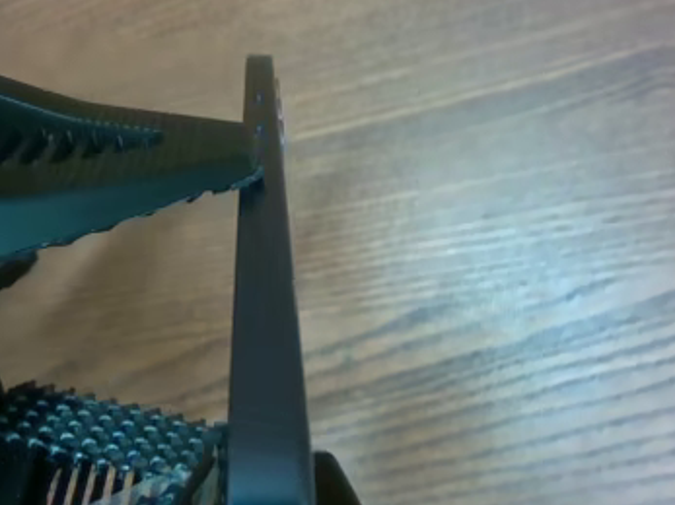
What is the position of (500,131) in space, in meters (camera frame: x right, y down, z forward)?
(0.076, -0.057, 0.303)

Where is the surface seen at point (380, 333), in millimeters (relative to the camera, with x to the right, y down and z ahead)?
(19, 37, 293)

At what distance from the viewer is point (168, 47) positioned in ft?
1.132

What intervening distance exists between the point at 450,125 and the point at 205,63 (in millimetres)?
136

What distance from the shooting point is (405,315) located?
29.3cm

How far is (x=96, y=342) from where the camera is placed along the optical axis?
318 millimetres

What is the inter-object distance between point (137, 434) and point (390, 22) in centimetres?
24.8

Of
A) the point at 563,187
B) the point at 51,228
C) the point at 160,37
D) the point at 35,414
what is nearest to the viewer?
the point at 51,228

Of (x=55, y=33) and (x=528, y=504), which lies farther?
(x=55, y=33)

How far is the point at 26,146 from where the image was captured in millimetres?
105

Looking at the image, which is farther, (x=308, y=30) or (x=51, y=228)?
(x=308, y=30)

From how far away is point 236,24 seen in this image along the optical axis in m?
0.340

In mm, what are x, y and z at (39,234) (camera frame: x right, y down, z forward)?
(-43, -3, 88)

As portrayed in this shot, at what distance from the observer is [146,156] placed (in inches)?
3.90

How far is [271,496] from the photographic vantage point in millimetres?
64

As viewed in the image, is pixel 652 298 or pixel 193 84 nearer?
pixel 652 298

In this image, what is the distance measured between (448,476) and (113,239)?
0.203 metres

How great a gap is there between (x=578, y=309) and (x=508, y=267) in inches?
1.35

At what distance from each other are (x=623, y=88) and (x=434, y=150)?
8.8cm

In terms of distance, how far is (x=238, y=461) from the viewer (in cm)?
6.6

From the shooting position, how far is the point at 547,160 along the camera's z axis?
29.6cm

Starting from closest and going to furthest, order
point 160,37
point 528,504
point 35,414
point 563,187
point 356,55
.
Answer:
point 35,414 → point 528,504 → point 563,187 → point 356,55 → point 160,37

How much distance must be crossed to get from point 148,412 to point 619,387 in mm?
201
